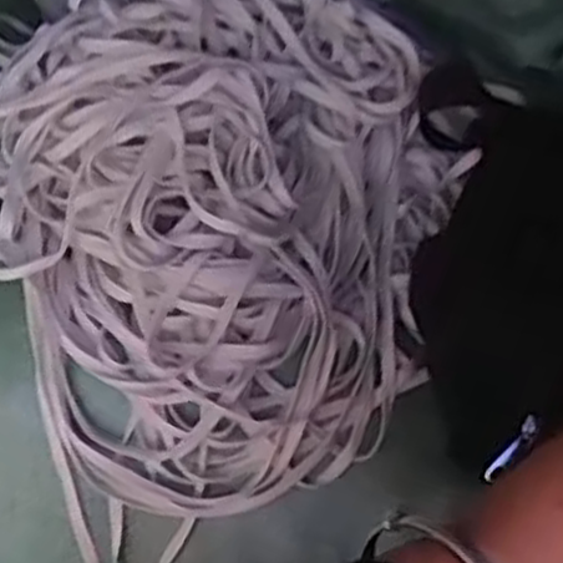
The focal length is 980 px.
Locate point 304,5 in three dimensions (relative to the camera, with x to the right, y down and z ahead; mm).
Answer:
(14, -178, 665)

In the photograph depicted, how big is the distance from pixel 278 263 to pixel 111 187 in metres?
0.105

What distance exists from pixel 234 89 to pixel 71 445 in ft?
0.744

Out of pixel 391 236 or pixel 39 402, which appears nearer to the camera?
pixel 39 402

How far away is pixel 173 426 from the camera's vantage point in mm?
560

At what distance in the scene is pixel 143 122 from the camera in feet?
1.901

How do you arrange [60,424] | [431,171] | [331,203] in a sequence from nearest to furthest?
1. [60,424]
2. [331,203]
3. [431,171]

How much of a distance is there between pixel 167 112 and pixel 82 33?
0.099 meters

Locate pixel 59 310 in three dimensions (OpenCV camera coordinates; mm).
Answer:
(-130, 17, 571)

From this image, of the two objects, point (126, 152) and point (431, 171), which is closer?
point (126, 152)

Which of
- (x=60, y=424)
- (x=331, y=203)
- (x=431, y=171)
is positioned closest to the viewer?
(x=60, y=424)

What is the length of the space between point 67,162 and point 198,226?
10.7cm

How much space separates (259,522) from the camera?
0.572 metres

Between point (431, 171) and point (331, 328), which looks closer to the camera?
point (331, 328)

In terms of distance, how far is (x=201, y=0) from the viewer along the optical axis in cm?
63.3

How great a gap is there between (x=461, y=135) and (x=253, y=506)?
30.2 cm

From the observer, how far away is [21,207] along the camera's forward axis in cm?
59.1

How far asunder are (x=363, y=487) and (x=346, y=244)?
0.492ft

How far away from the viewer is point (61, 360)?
556 millimetres

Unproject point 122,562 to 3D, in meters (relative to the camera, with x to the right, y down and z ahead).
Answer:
(-0.097, 0.172, 0.585)

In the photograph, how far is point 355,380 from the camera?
23.25 inches

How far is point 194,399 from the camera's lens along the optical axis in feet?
1.829

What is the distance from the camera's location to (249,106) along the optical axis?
0.585 metres
